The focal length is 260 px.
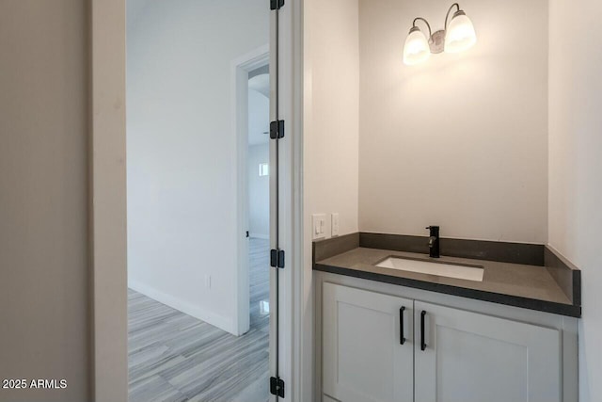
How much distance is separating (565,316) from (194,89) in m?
2.90

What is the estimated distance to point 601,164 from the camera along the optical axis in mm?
649

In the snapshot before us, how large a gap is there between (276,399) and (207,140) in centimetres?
203

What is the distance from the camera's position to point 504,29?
4.51 ft

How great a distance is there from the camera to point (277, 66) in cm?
128

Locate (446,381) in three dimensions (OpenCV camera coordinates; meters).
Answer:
(0.56, 0.70, 1.01)

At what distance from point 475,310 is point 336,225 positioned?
77cm

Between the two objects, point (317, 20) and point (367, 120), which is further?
point (367, 120)

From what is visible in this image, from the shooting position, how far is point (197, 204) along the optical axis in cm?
250

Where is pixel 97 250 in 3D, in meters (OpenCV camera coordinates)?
(-0.39, 0.10, 0.50)

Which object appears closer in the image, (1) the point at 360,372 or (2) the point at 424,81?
(1) the point at 360,372

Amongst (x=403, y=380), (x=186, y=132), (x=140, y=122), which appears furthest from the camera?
(x=140, y=122)

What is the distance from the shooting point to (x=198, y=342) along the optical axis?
6.91 ft

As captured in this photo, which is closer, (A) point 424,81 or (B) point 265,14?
(A) point 424,81

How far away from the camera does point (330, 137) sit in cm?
151

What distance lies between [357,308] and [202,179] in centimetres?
185

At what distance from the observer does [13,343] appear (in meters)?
0.42

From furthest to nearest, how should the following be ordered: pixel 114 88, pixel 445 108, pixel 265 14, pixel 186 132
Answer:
pixel 186 132, pixel 265 14, pixel 445 108, pixel 114 88

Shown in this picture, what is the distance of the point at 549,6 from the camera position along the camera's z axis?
126 centimetres

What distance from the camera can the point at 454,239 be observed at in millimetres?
1500

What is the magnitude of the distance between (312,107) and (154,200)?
244 cm

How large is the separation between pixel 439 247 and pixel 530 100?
0.88 m

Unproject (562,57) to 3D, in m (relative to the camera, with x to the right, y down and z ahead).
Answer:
(1.02, -0.56, 1.01)
